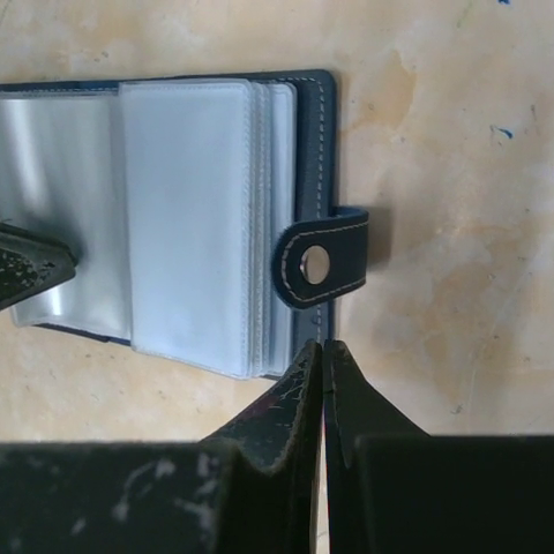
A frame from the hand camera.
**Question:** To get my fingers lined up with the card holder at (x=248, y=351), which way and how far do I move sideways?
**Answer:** 2.6cm left, approximately.

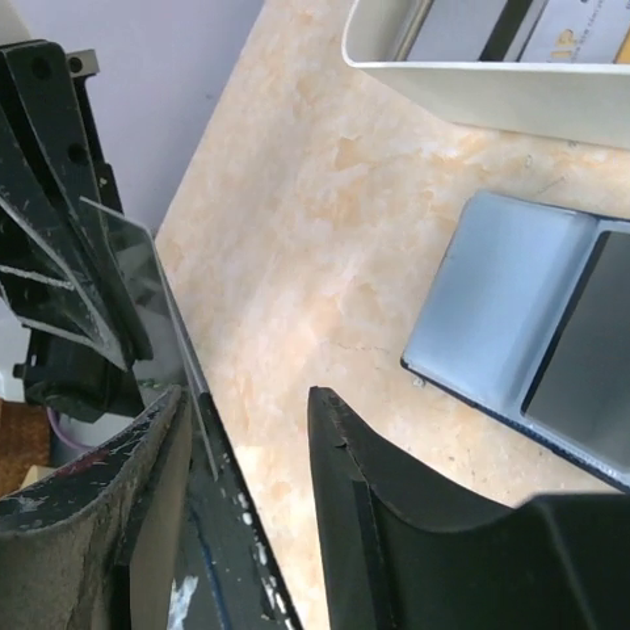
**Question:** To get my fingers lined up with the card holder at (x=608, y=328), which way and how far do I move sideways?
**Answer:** 14.0cm right, approximately.

